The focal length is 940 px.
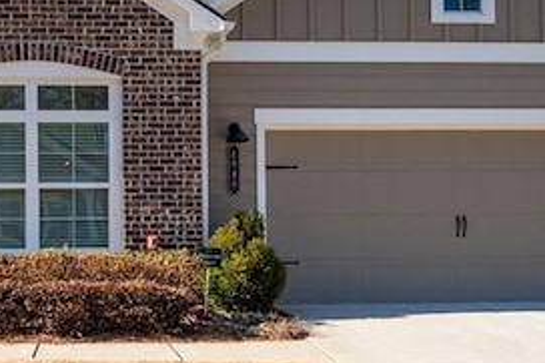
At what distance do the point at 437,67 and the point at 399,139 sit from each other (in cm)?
109

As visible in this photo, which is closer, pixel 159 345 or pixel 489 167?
pixel 159 345

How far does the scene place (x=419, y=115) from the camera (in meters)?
12.9

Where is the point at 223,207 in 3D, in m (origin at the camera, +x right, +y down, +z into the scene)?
(-0.65, 0.34, 12.29)

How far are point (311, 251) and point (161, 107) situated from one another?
9.55 feet

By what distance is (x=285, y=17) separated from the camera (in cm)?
1263

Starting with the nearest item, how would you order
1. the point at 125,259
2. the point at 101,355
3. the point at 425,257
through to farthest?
1. the point at 101,355
2. the point at 125,259
3. the point at 425,257

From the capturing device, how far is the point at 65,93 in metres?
11.6

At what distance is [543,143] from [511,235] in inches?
53.3

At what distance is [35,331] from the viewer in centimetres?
974

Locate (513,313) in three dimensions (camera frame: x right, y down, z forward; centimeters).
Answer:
(300, 165, 1216)

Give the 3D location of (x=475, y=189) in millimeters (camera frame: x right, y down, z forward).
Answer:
(2757, 110, 13240)

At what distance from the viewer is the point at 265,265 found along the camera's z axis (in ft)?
36.5

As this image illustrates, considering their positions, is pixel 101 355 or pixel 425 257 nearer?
pixel 101 355

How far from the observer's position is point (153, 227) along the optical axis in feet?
37.8

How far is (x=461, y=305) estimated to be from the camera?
12.9m

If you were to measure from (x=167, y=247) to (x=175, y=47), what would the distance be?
2.49 meters

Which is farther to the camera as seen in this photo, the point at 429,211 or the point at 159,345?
the point at 429,211

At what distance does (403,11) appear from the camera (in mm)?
12977

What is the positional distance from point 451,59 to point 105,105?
15.6 ft

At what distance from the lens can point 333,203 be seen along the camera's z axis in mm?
12888

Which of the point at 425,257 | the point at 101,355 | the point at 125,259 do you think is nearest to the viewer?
the point at 101,355

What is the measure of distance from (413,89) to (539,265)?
3.02m
